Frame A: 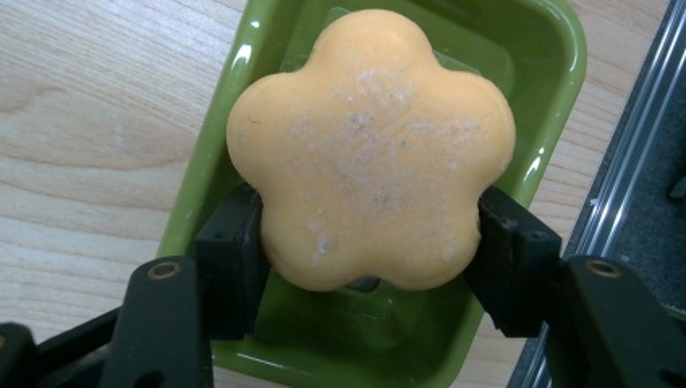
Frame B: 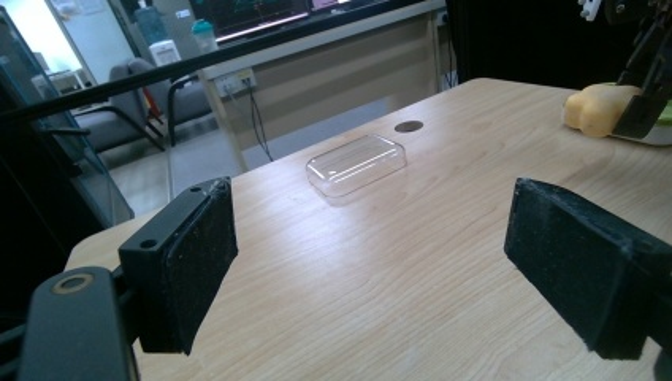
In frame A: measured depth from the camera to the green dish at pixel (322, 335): 12.2 cm
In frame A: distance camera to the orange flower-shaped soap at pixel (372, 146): 7.2 cm
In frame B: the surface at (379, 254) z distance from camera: 34.9 cm
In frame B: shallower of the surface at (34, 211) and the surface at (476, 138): the surface at (476, 138)
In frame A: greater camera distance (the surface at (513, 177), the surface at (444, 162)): the surface at (513, 177)
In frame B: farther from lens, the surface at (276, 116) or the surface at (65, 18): the surface at (65, 18)
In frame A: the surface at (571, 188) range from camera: 14.1 cm
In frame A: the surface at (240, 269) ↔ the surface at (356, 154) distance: 3.3 cm
